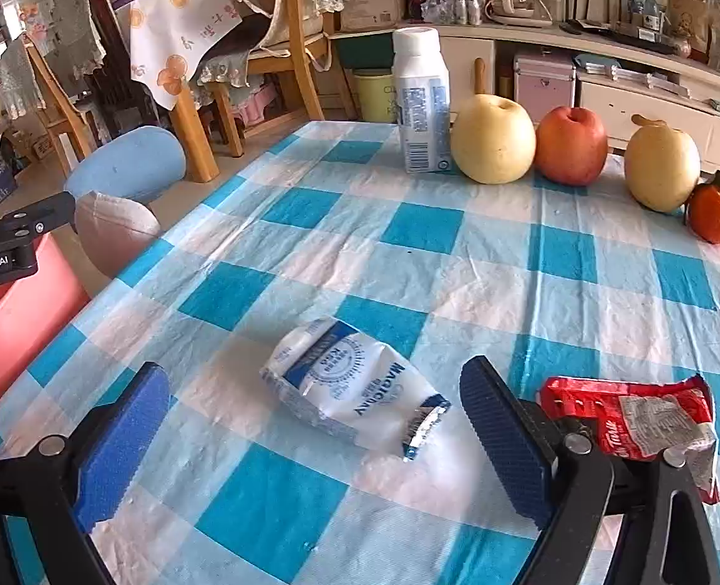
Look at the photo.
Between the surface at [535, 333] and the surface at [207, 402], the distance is 19 centimetres.
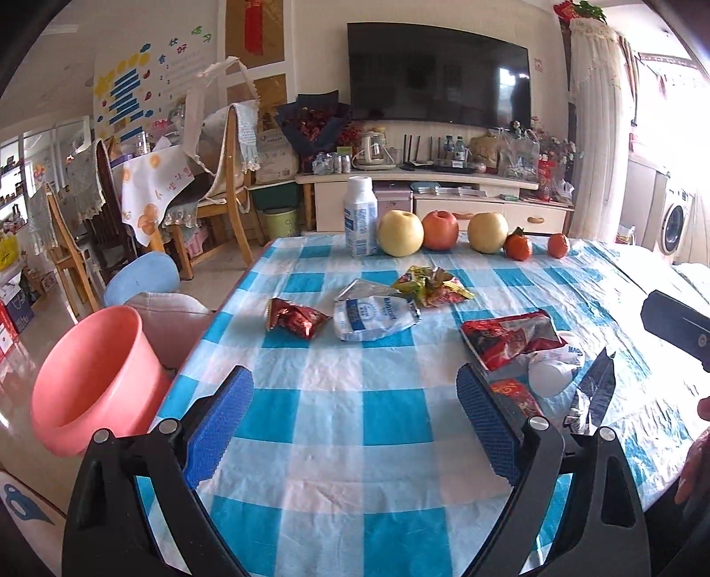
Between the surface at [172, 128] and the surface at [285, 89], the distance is 73 centimetres.
